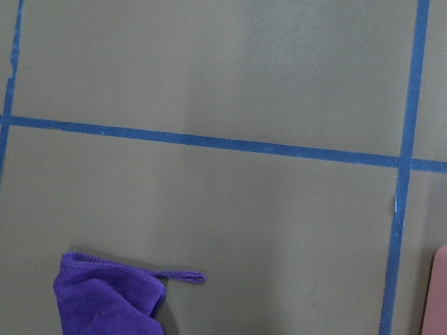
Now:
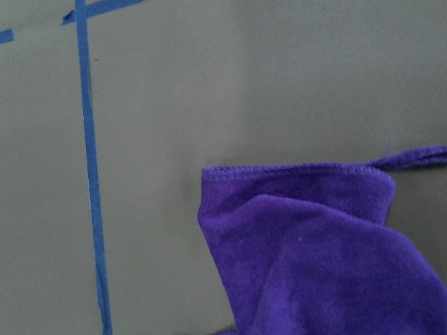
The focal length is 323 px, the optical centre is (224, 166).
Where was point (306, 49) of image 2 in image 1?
[141, 196]
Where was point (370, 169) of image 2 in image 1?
[153, 278]
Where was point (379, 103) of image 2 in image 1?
[172, 239]
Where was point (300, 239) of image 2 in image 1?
[103, 313]
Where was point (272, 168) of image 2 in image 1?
[103, 265]
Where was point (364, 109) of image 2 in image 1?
[164, 241]
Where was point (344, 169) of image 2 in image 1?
[141, 274]
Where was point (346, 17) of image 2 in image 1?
[165, 186]
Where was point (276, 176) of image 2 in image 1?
[105, 269]
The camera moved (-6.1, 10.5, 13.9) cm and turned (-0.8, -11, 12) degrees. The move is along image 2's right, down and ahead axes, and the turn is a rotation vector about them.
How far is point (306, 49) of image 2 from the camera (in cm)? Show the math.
Same point in image 1: (141, 196)
Lens distortion: small
Without the rotation = (141, 196) rotated by (0.8, 11, -12) degrees = (212, 200)
Disparity in y = 200 - 49 = 151 px
Pixels from centre = 200 - 166 = 34 px
Depth = (focal length * move down - pixels from centre * move ahead) / disparity = (323 * 10.5 - 34 * 13.9) / 151 = (3391.5 - 472.6) / 151 = 2918.9 / 151 = 19.3 cm
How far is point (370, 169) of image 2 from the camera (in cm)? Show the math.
Same point in image 1: (153, 278)
Lens distortion: small
Without the rotation = (153, 278) rotated by (0.8, 11, -12) degrees = (240, 277)
Disparity in x = 240 - 370 = -130 px
Pixels from centre = 240 - 224 = 16 px
Depth = (focal length * move right - pixels from centre * move ahead) / disparity = (323 * (-6.1) - 16 * 13.9) / (-130) = (-1970.3 - 222.4) / (-130) = -2192.7 / (-130) = 16.9 cm
